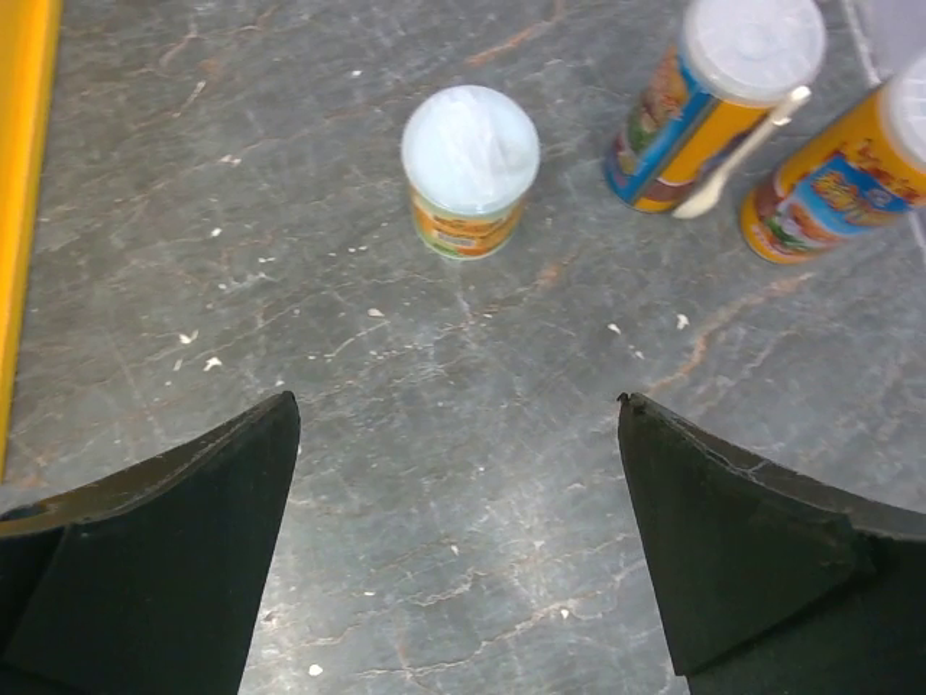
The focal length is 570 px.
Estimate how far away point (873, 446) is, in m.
0.375
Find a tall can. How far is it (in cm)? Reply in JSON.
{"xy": [741, 54], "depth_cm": 25.5}
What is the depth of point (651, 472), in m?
0.124
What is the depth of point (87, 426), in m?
0.361
